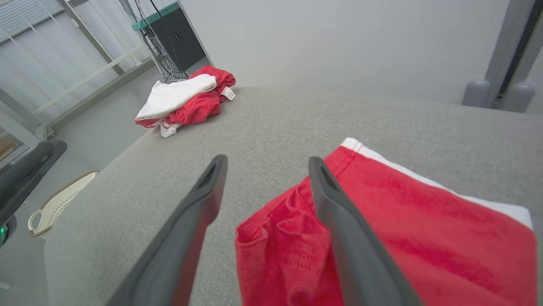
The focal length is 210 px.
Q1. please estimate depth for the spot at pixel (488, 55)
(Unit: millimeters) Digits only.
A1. 379

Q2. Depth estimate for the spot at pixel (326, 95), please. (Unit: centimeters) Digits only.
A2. 36.6

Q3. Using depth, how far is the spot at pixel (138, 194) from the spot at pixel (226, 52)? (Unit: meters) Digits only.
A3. 0.745

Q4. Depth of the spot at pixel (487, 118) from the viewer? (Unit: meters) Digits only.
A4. 0.220

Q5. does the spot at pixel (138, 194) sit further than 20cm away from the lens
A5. yes

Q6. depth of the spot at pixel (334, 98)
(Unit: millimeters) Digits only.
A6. 346

